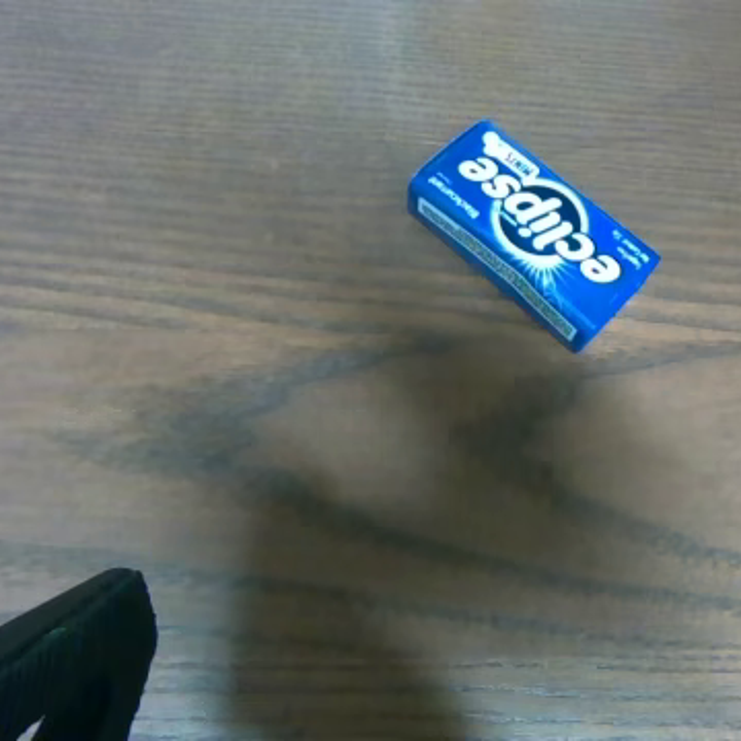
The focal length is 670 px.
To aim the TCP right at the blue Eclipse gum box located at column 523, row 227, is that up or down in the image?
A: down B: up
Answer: B
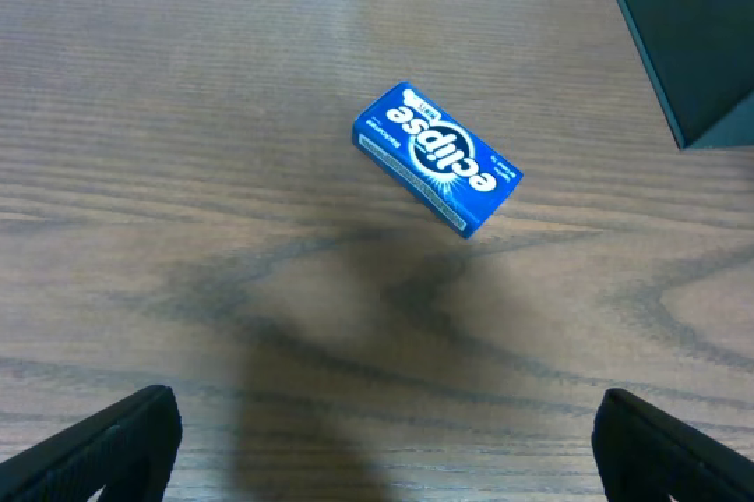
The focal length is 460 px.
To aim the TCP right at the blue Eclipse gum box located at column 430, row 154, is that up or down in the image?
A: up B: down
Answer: A
